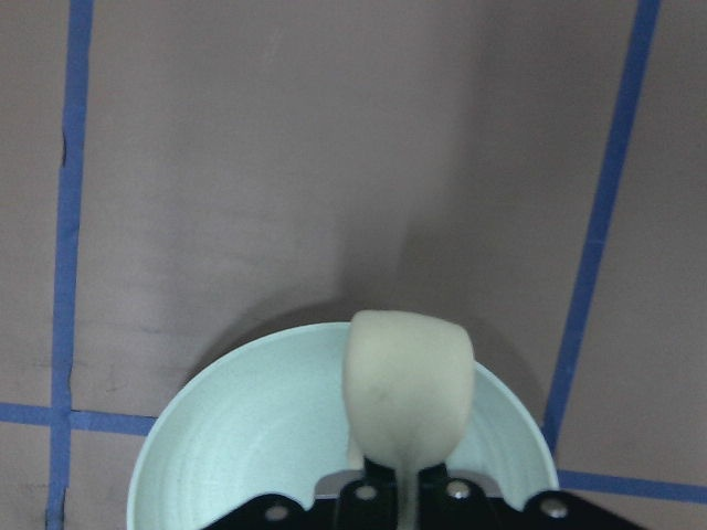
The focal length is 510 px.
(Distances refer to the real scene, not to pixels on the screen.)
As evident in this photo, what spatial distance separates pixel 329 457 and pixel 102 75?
0.20 m

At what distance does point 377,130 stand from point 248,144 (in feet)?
0.19

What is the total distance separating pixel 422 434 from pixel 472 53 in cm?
16.4

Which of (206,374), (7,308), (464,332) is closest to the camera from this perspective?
(464,332)

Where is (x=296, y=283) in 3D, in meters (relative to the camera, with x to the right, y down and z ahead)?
(-0.029, 0.009, 0.239)

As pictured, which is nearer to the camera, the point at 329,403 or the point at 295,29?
the point at 295,29

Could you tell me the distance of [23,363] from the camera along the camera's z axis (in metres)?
0.24

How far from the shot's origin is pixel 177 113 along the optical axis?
226 millimetres

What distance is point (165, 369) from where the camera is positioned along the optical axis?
24.5 centimetres

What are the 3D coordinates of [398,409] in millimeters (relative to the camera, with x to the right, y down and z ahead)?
(11, 40, 142)

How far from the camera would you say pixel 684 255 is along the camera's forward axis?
24.0 centimetres

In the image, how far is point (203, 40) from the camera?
22.0cm

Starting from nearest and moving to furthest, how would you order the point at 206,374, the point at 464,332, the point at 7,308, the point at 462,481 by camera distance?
the point at 462,481
the point at 464,332
the point at 206,374
the point at 7,308

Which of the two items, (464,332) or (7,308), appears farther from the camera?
(7,308)

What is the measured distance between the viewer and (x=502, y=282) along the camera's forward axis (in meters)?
0.24

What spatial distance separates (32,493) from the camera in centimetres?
25.6

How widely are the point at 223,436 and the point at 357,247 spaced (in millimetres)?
112

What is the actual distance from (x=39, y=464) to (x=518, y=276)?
253 mm

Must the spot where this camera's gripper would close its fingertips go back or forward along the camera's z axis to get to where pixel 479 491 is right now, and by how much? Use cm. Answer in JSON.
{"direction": "back", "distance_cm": 4.6}

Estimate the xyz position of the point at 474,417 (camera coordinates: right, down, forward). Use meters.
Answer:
(0.056, 0.074, 0.247)

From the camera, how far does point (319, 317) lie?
0.24 metres

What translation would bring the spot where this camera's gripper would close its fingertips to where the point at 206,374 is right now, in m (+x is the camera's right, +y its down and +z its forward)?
(-0.076, -0.011, 0.057)

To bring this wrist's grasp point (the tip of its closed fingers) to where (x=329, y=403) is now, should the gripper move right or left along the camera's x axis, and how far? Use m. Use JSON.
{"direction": "left", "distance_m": 0.026}

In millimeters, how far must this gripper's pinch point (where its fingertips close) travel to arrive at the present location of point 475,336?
99

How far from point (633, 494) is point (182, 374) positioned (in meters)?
0.23

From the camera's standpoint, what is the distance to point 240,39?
0.22 metres
